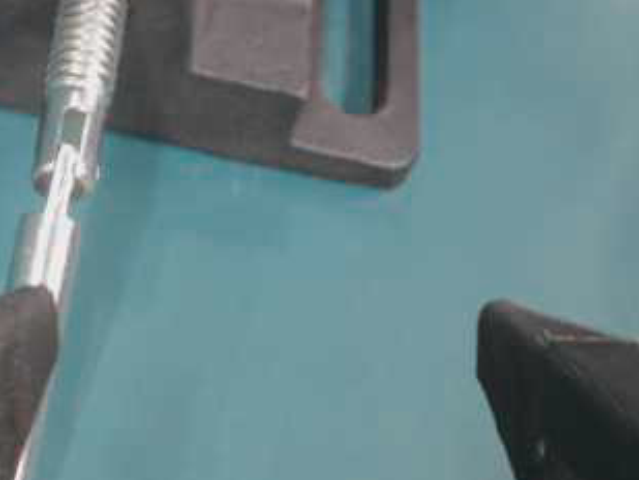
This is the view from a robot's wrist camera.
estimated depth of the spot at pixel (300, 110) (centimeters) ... 28.3
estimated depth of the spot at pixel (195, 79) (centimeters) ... 27.5
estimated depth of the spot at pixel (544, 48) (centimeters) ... 35.1
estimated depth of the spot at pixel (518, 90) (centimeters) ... 33.9
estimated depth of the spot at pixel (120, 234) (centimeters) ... 27.6
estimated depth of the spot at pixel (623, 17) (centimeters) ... 36.8
